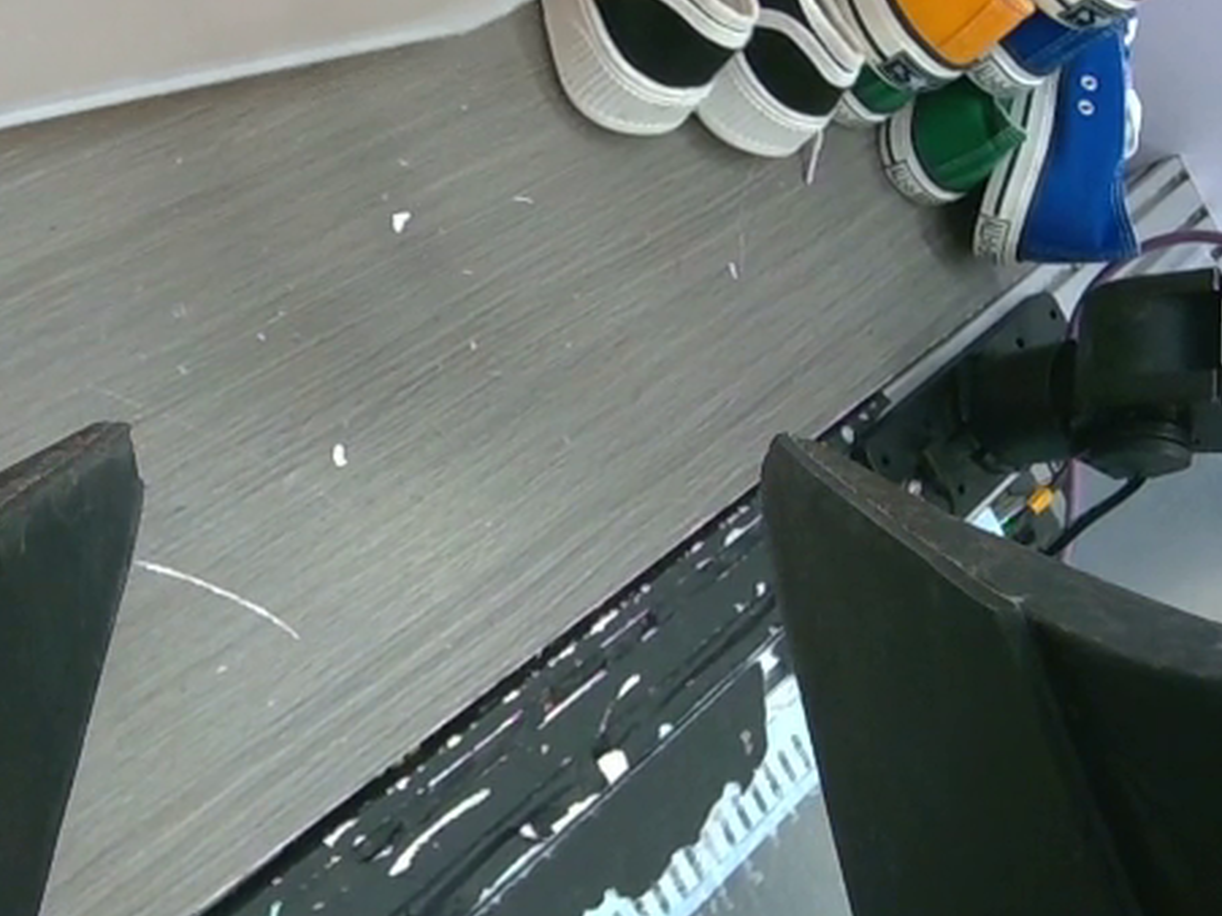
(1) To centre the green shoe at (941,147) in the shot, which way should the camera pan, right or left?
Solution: Right.
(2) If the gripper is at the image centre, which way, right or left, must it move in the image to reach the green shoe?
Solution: Right.
